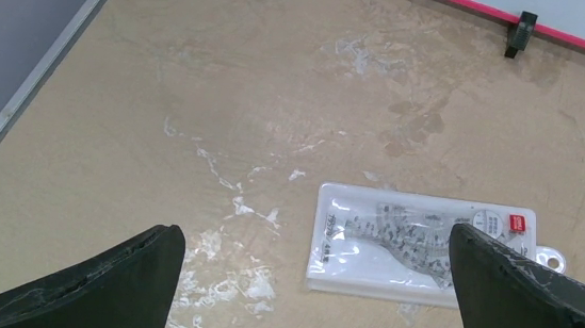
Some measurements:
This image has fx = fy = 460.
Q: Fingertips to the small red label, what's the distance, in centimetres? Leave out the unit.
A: 26
